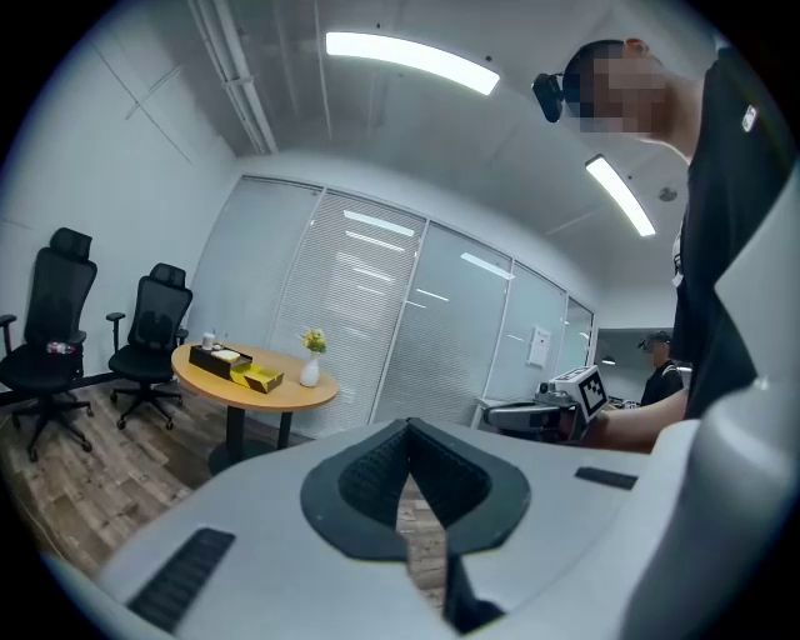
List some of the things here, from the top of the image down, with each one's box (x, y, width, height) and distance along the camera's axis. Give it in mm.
yellow flower: [302, 329, 24, 25], 978 mm
white vase: [300, 352, 20, 36], 953 mm
yellow box: [230, 362, 54, 32], 797 mm

